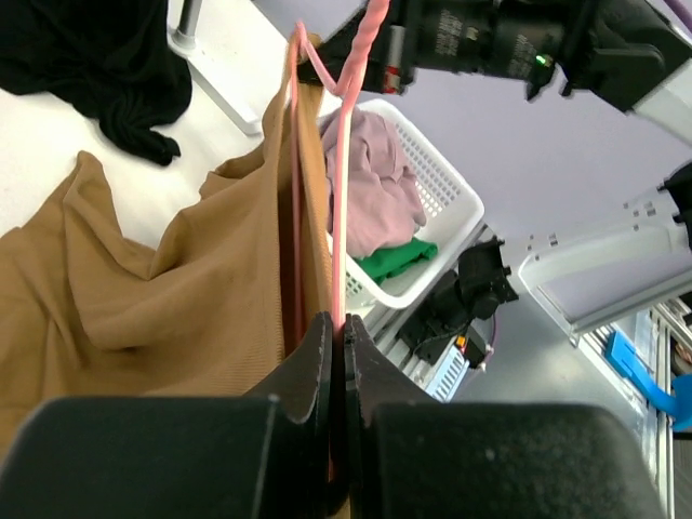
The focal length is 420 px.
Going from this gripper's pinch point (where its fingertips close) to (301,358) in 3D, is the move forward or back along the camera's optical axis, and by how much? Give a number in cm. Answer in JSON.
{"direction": "back", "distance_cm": 5.3}

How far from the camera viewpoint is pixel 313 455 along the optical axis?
5.2cm

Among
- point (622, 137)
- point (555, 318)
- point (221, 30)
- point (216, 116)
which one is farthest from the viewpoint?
point (555, 318)

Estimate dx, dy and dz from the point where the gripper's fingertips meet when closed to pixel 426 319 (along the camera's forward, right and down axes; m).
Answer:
(0.479, 0.120, 0.064)

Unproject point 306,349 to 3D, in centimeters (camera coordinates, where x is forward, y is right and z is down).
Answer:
(10.2, -1.0, 2.1)

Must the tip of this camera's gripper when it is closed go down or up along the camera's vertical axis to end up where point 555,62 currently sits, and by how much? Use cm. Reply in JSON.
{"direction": "up", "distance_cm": 17.2}

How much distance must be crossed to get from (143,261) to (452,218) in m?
0.487

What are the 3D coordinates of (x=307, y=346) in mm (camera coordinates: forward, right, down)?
(104, -10, 20)

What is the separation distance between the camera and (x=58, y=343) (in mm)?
370

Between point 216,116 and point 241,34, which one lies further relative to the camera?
point 241,34

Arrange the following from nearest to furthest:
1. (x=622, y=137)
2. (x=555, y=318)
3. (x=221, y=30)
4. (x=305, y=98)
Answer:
(x=305, y=98) < (x=622, y=137) < (x=221, y=30) < (x=555, y=318)

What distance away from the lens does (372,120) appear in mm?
579

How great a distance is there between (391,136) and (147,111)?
0.327m

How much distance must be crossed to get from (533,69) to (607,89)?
57 mm

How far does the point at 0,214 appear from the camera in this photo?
16.15 inches

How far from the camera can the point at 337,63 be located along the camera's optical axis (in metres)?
0.351

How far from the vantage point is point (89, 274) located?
0.404 m

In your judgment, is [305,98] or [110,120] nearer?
[305,98]

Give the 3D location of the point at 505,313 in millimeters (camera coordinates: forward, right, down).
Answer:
(772, 290, 91)

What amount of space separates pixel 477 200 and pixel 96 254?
556mm

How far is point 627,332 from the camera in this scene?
0.968 meters

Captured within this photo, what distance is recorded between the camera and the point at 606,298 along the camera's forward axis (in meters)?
0.821

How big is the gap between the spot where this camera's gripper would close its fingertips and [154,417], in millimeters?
118

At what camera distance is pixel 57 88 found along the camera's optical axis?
0.507m

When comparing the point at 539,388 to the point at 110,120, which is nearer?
the point at 110,120

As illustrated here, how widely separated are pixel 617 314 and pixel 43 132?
963 millimetres

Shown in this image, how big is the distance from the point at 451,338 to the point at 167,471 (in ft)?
2.115
